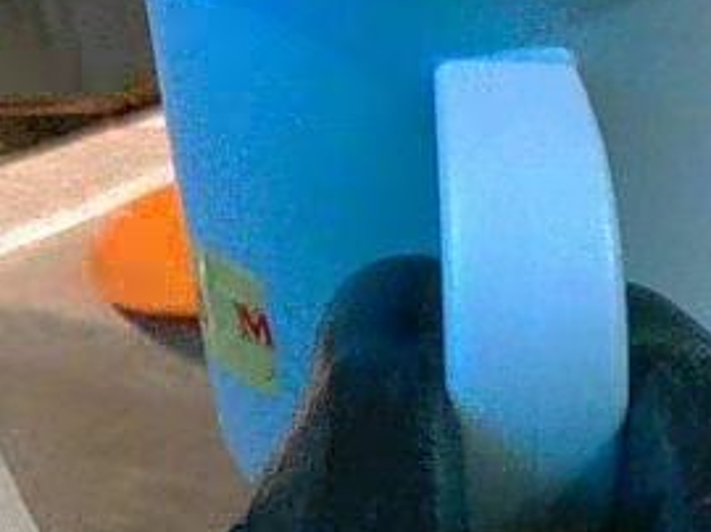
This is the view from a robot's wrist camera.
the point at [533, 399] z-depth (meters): 0.071
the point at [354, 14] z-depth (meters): 0.095
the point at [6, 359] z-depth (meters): 0.566
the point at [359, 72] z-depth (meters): 0.099
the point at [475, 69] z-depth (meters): 0.088
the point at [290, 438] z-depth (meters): 0.072
